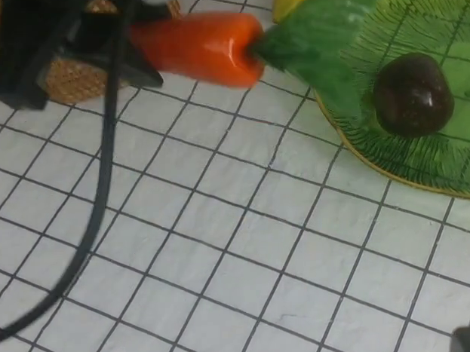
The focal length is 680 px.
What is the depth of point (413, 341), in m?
0.465
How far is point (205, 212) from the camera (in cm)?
53.8
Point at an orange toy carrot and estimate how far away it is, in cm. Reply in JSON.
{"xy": [193, 46], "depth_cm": 33.1}
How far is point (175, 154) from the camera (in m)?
0.570
